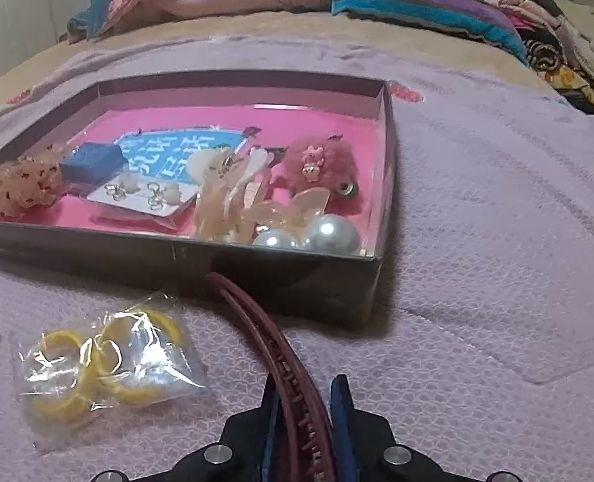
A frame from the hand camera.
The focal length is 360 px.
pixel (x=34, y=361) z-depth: 12.2 centimeters.
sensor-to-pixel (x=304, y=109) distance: 30.5 centimeters.
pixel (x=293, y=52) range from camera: 47.6 centimeters.
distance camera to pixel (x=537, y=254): 17.0 centimeters.
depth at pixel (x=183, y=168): 23.2 centimeters.
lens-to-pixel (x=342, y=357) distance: 12.9 centimeters.
